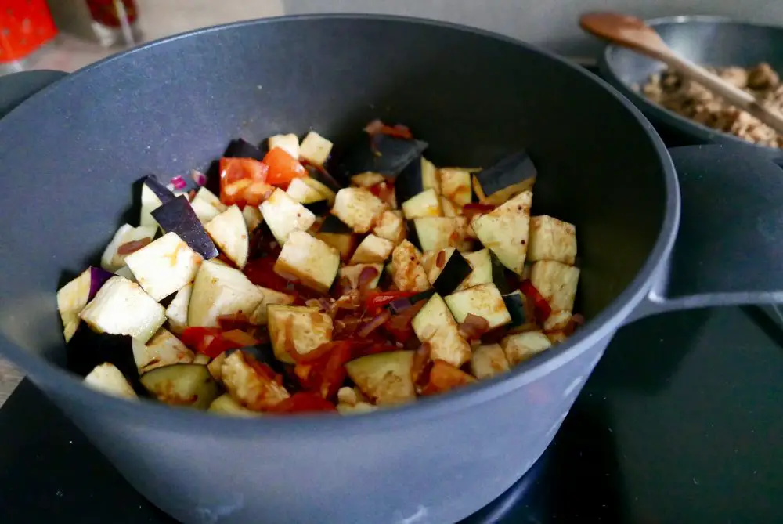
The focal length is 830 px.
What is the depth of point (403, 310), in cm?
32.2
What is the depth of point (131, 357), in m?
0.31
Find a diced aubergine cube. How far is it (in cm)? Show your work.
Position in the image: (380, 155)
Edges: (337, 164), (427, 146)
Apparent size = √((427 − 337)² + (164 − 146)²) = 92 px
True size ≈ 4.2 cm
Depth = focal length × true size / apparent size = 830 × 4.2 / 92 = 37.9 cm
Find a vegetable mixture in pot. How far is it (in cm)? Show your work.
Position in the image: (323, 281)
Edges: (61, 312), (574, 250)
Apparent size = √((574 − 61)² + (312 − 250)²) = 517 px
True size ≈ 20.7 cm
Depth = focal length × true size / apparent size = 830 × 20.7 / 517 = 33.2 cm
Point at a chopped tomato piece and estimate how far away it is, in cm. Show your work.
Position in the image: (303, 404)
Edges: (268, 410), (333, 404)
Apparent size = √((333 − 268)² + (410 − 404)²) = 65 px
True size ≈ 2.2 cm
Depth = focal length × true size / apparent size = 830 × 2.2 / 65 = 28.1 cm
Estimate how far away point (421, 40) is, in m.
0.36
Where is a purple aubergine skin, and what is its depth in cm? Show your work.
Position in the image: (185, 225)
Edges: (164, 204), (215, 256)
Apparent size = √((215 − 164)² + (256 − 204)²) = 73 px
True size ≈ 3.1 cm
Depth = focal length × true size / apparent size = 830 × 3.1 / 73 = 35.2 cm
